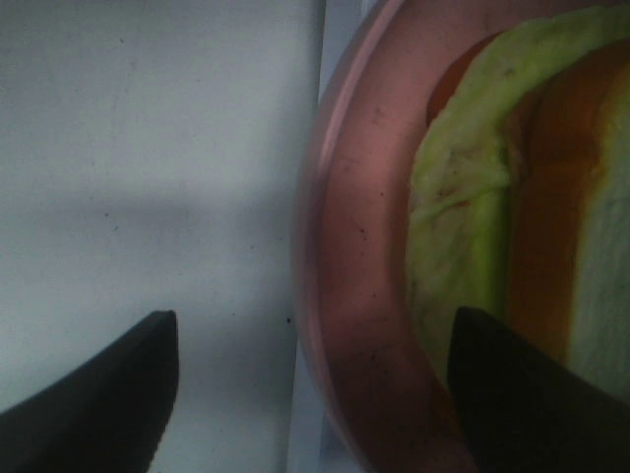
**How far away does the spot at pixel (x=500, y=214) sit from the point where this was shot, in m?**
Roughly 0.152m.

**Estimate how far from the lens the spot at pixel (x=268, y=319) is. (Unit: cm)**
Roughly 22.0cm.

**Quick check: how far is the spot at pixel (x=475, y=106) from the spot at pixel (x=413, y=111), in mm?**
Around 19mm, point to point.

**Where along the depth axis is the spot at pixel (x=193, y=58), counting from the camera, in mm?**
It's roughly 186mm from the lens.

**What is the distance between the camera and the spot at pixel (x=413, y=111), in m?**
The depth is 0.155m.

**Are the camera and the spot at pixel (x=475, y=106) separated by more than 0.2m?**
No

